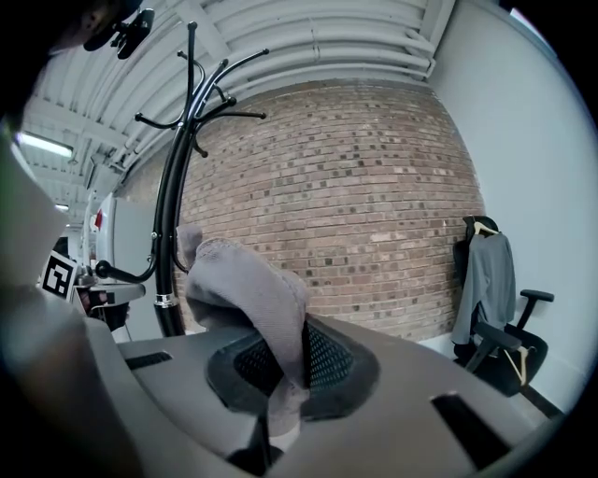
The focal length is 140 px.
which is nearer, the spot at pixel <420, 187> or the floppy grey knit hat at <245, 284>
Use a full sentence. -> Between the spot at pixel <420, 187> and the floppy grey knit hat at <245, 284>, the one that comes first in depth is the floppy grey knit hat at <245, 284>.
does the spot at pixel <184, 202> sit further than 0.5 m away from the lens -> Yes
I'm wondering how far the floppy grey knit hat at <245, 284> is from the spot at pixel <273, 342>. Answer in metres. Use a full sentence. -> Measured point to point, the spot at pixel <273, 342> and the floppy grey knit hat at <245, 284> are 0.042 m apart.
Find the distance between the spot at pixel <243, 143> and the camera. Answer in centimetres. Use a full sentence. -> The spot at pixel <243, 143> has a depth from the camera of 92.9 cm.
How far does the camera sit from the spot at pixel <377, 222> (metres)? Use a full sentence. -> The z-distance from the camera to the spot at pixel <377, 222> is 0.758 m.
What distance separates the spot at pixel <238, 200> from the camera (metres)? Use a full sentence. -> From where the picture was taken, the spot at pixel <238, 200> is about 0.918 m away.
